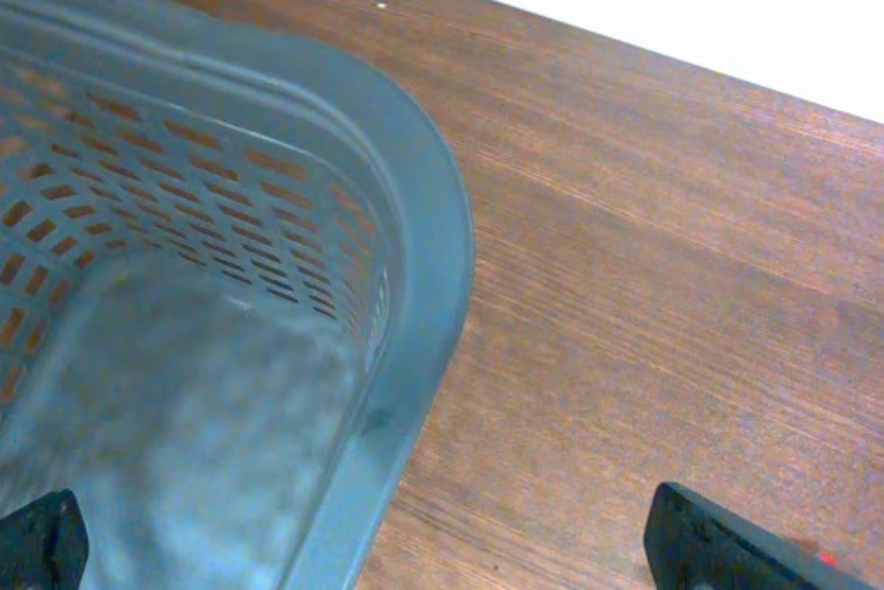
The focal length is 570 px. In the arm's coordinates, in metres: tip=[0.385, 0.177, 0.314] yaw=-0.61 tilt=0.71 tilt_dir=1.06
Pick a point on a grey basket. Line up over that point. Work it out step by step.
Grey basket: pixel (139, 236)
Where the gripper would land: (379, 504)
Offset right in the image ≈ -0.187 m
Offset up in the image ≈ 0.163 m
Image right, in the arm's axes = (cos(yaw), sin(yaw)) = (cos(-0.61), sin(-0.61)) = (0.820, -0.573)
Image up, in the arm's axes = (-sin(yaw), cos(yaw)) = (0.573, 0.820)
Move = offset right · image right + offset up · image up = -0.187 · (0.820, -0.573) + 0.163 · (0.573, 0.820) = (-0.060, 0.241) m
Target = tip + move = (0.385, 0.177) + (-0.060, 0.241) = (0.325, 0.418) m
Distance to move = √((-0.060)² + 0.241²) = 0.248 m
Already lined up (within 0.02 m)? 0.248 ≥ 0.02, so no
